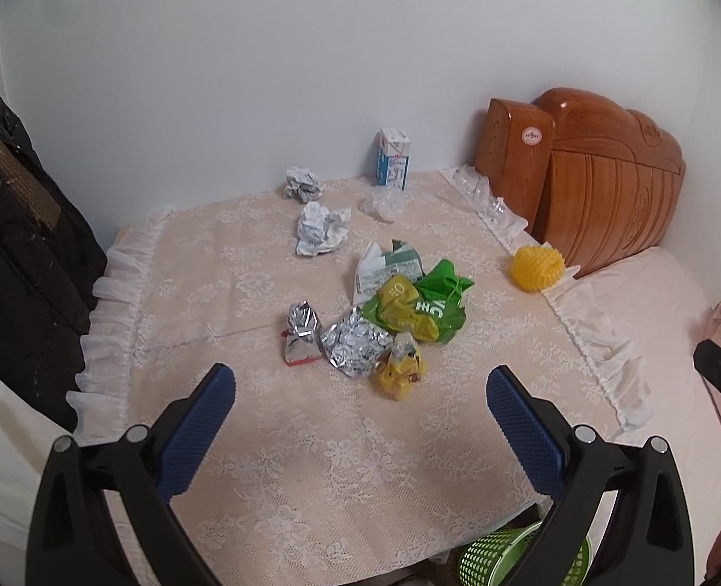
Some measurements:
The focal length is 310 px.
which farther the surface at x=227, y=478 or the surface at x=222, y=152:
The surface at x=222, y=152
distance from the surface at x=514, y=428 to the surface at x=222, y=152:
537 mm
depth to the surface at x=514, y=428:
86 mm
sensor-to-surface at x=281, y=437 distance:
269 mm
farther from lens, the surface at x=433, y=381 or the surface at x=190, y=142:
The surface at x=190, y=142
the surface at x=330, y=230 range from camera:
420 mm
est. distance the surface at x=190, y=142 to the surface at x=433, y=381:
503 mm
